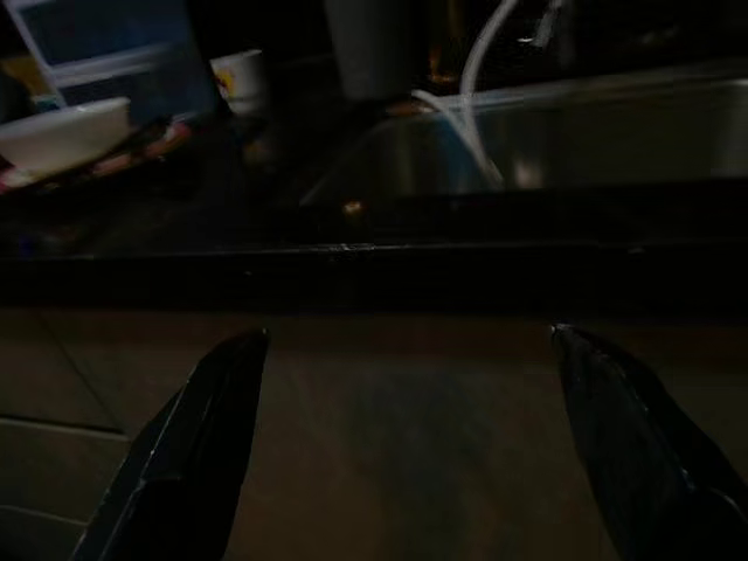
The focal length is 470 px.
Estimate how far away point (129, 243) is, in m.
0.325
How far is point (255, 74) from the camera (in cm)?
74.2
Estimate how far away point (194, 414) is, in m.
0.075
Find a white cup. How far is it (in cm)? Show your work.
Location: (240, 73)
Endpoints: (219, 89), (265, 78)
Span in the image = √((265 − 219)² + (89 − 78)²) = 47 px
Actual span ≈ 7.4 cm
Distance from the camera = focal length × actual span ÷ span in the image = 470 × 7.4 ÷ 47 = 74.0 cm
